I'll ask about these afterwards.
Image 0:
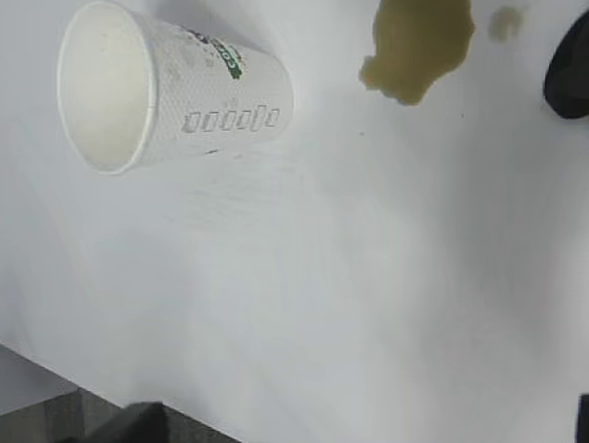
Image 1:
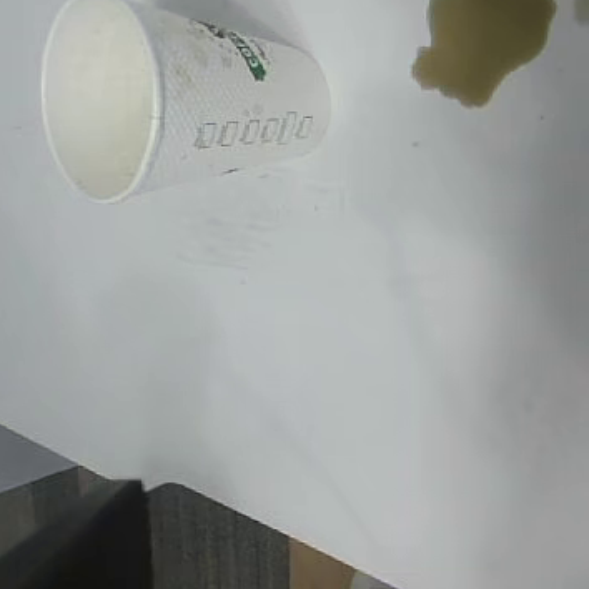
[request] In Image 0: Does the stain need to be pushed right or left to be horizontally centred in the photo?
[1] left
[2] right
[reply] [1] left
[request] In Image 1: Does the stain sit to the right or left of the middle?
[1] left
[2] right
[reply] [2] right
